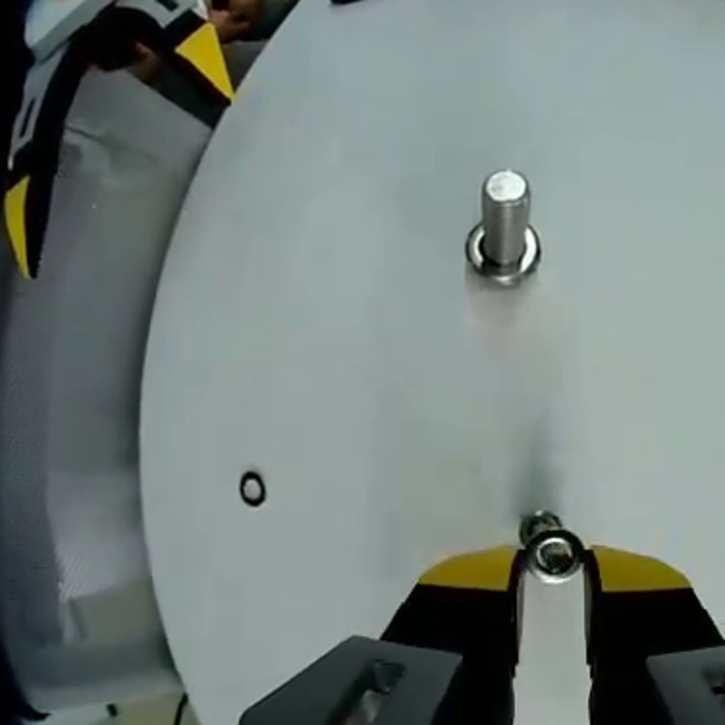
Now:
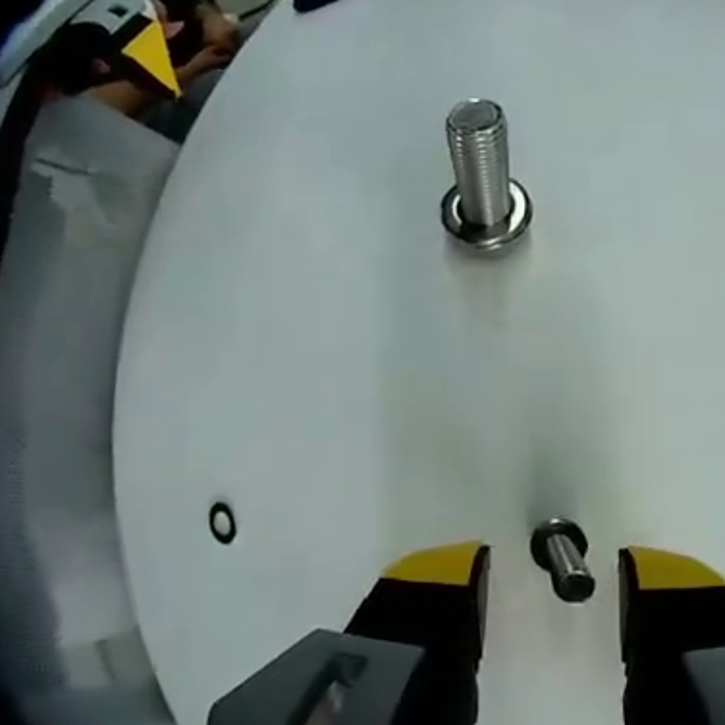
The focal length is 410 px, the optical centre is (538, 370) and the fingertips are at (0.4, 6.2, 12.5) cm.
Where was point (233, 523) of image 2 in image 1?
[263, 490]
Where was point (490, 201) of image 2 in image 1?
[508, 247]
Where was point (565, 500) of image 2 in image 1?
[551, 503]
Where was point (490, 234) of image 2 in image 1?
[504, 272]
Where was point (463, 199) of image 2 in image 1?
[485, 241]
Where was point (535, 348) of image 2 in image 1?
[533, 370]
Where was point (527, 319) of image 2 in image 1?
[529, 344]
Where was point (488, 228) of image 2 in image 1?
[504, 266]
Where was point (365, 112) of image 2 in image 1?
[396, 126]
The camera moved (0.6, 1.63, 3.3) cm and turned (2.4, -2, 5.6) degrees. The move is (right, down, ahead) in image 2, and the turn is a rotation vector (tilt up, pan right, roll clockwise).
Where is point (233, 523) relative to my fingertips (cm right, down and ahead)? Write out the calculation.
Same point in image 1: (263, 490)
Lens distortion: too large to triangulate
Depth by eye: about 13.2 cm
Right of the camera: about -13.2 cm
Down from the camera: about 6.6 cm
From the fingertips = (right, down, depth) - fingertips = (-13.2, 6.6, 13.2) - (0.4, 6.2, 12.5) = (-13.6, 0.4, 0.7) cm
Is that point where the fingertips would close? no
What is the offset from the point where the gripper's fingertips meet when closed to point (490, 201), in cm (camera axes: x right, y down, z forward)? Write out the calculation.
Same point in image 1: (508, 247)
Lens distortion: too large to triangulate
Depth by eye: about 13.6 cm
Right of the camera: about -1.7 cm
Down from the camera: about -6.0 cm
From the fingertips = (right, down, depth) - fingertips = (-1.7, -6.0, 13.6) - (0.4, 6.2, 12.5) = (-2.1, -12.2, 1.1) cm
Is that point where the fingertips would close? no
